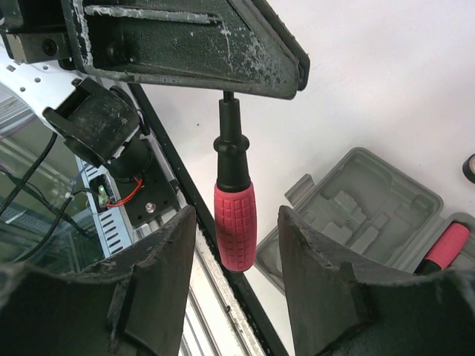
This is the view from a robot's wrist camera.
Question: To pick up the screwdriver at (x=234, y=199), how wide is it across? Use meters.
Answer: ~0.016m

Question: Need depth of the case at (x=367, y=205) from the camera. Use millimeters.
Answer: ~349mm

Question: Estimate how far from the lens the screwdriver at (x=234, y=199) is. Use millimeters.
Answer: ~132mm

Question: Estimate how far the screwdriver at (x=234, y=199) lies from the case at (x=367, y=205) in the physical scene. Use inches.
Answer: ~10.6in

